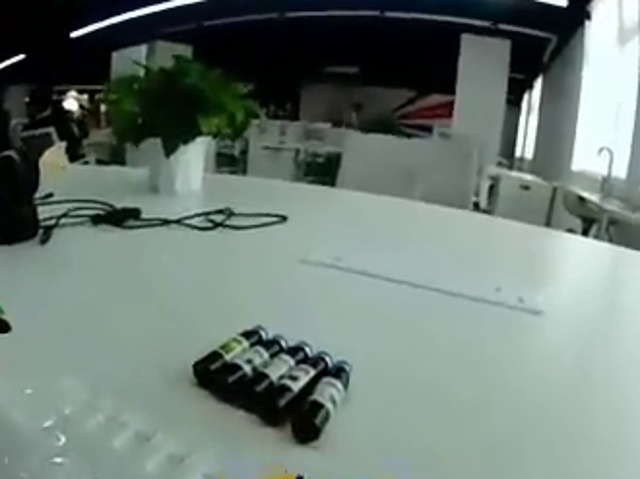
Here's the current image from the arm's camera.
Where along the depth axis is the spot at pixel 613,303, counting from the camera, in centimetres? Just the number. 45.0
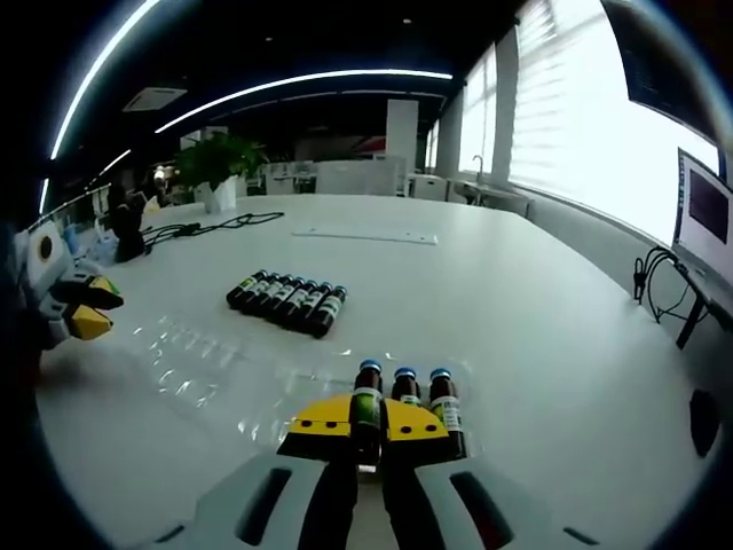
Where along the depth axis is the spot at pixel 302,185, counting from the camera, in centimetres? Just the number. 411.1
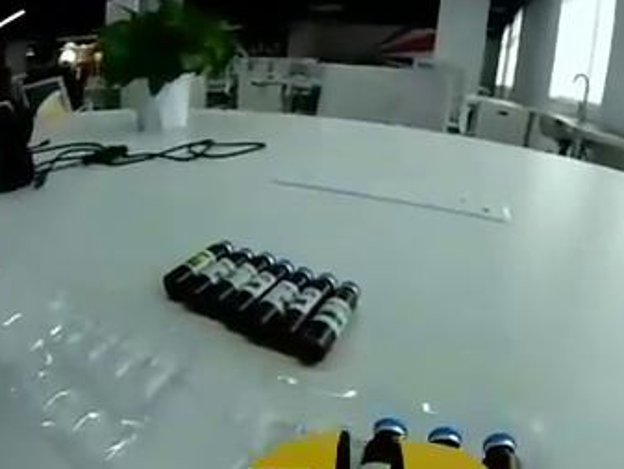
Where along the depth axis is the spot at pixel 408,375, counting from the camera, in centimetres? Just the number. 20.3
